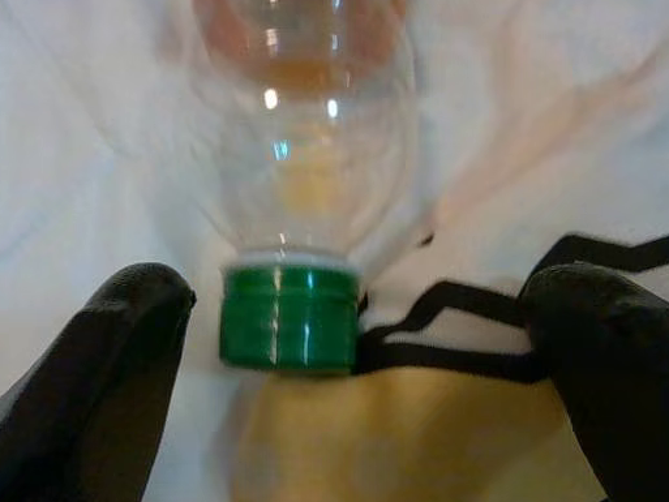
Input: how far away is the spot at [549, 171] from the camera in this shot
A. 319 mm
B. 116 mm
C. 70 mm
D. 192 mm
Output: B. 116 mm
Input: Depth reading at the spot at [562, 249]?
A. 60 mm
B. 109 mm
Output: B. 109 mm
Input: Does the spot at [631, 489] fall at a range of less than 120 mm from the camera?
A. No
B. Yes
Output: B. Yes
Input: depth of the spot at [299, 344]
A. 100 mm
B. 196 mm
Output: A. 100 mm
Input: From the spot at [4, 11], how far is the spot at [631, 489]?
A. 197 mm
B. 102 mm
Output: A. 197 mm
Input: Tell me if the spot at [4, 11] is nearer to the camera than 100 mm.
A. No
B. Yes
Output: A. No
